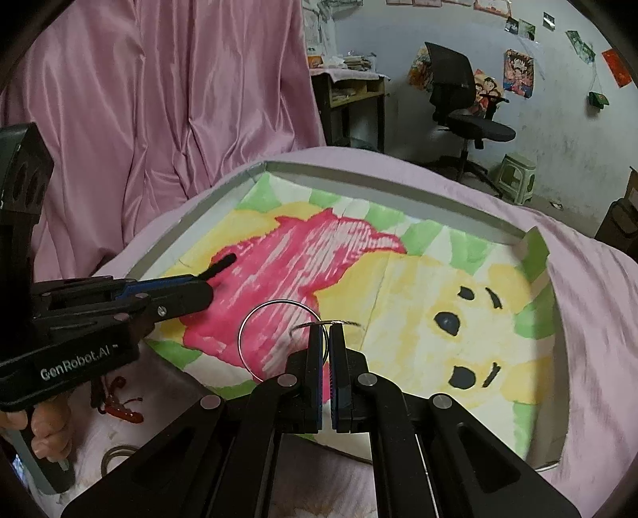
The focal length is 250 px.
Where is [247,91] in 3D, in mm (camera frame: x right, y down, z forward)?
(-245, -594, 636)

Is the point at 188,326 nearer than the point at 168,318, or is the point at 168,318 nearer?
the point at 168,318

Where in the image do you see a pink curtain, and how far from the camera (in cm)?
[160, 100], 46.8 cm

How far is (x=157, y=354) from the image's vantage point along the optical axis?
14.4cm

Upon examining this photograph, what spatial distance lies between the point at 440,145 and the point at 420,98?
389mm

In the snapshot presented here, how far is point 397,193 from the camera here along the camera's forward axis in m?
0.254

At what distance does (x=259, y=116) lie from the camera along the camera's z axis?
2.265ft

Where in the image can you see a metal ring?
(118, 458)

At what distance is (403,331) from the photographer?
0.161 m

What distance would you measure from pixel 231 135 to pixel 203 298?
2.201 ft

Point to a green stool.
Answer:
(516,177)

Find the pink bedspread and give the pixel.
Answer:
(598, 303)

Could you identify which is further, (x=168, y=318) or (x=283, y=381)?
(x=168, y=318)

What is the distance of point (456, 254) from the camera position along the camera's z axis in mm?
215

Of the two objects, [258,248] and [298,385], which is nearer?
[298,385]

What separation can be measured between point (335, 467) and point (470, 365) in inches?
4.44

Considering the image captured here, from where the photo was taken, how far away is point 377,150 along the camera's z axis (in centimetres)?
169.2

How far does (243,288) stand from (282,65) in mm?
840

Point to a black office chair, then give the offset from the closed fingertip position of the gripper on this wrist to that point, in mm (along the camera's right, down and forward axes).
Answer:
(463, 100), offset (879, -1079, 923)

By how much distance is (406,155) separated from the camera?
170.5 centimetres

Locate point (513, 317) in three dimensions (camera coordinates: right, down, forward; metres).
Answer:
(0.167, 0.043, 0.161)

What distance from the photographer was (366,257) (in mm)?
212

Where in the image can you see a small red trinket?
(124, 411)
